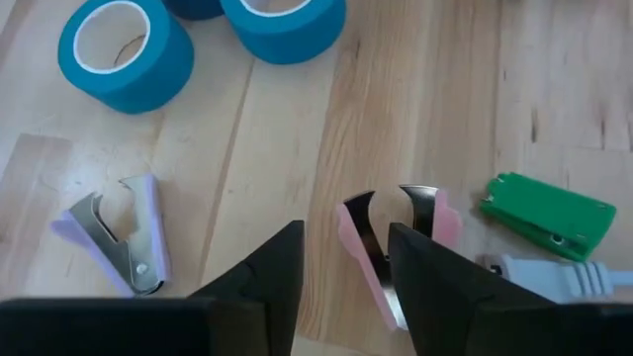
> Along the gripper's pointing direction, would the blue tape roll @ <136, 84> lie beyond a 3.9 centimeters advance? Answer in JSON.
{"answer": true}
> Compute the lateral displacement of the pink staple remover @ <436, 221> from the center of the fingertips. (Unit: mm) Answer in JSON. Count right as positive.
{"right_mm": 38}
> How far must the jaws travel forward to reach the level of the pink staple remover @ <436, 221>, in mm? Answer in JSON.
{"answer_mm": 20}
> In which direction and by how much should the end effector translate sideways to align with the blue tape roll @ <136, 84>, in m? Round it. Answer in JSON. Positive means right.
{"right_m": -0.10}
